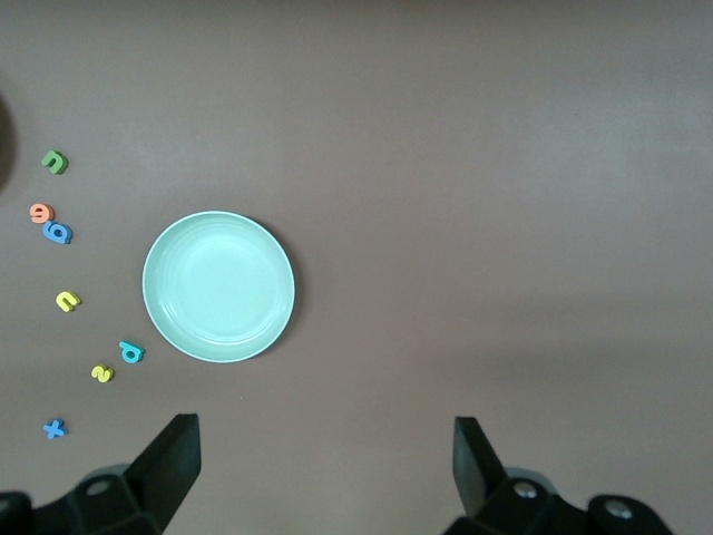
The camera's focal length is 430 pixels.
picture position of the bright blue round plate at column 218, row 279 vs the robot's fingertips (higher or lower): higher
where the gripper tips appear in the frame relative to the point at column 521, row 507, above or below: above
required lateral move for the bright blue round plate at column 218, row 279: left
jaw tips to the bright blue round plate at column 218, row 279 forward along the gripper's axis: 414mm
